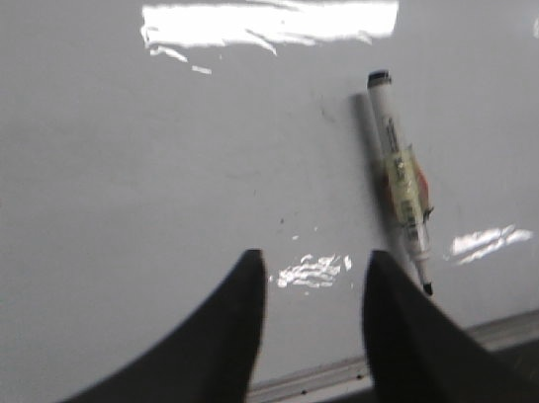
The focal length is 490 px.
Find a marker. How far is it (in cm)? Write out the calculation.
Pixel: (407, 183)
Opposite edges: (375, 72), (427, 259)
Span in pixels = sqrt((427 - 375)^2 + (259 - 72)^2) = 194 px
Actual span: about 11.2 cm
Distance = focal length * actual span / span in pixels = 490 * 11.2 / 194 = 28.3 cm
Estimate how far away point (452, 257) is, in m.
0.302
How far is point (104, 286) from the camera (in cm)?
23.6
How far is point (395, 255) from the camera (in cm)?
28.9
